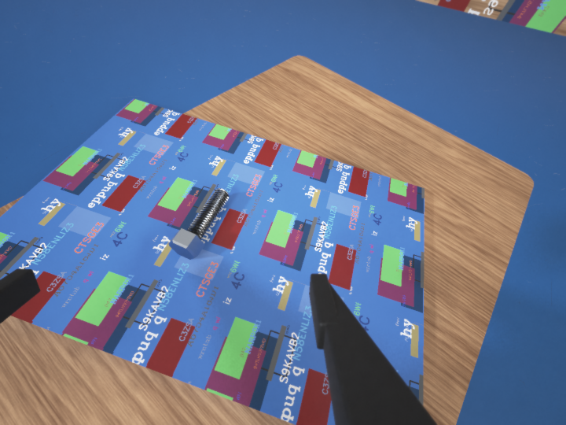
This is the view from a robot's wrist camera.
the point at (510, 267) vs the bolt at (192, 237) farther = point at (510, 267)
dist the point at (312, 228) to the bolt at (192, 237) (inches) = 3
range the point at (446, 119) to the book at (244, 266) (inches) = 10
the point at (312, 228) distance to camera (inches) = 7
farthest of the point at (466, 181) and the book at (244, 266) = point at (466, 181)
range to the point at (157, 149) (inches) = 8
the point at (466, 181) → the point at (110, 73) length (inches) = 13
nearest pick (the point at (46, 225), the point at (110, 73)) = point at (46, 225)
